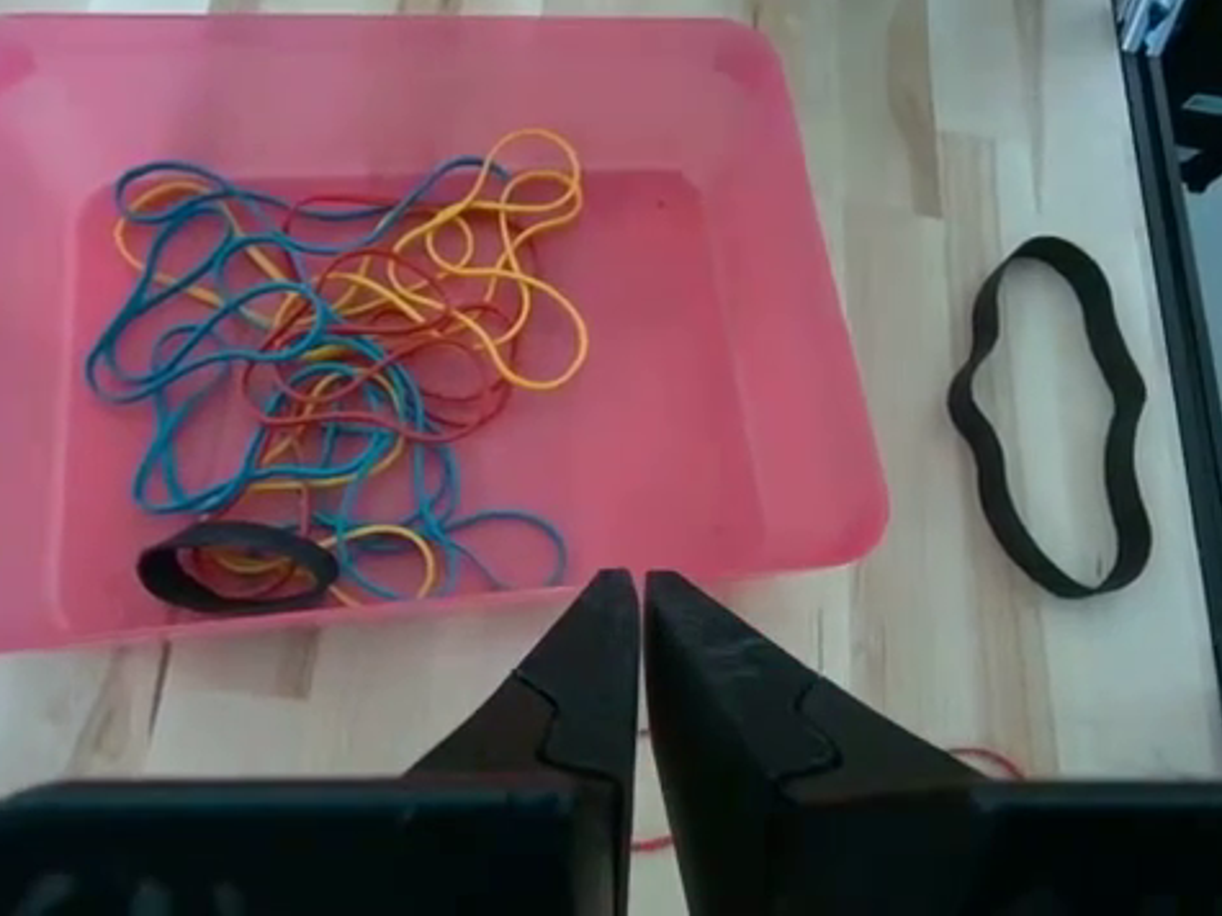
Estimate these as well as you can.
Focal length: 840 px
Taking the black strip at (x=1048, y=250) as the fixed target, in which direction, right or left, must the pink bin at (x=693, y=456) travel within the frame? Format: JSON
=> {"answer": "right"}
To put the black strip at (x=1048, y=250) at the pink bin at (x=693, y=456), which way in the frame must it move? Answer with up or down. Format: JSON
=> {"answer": "down"}
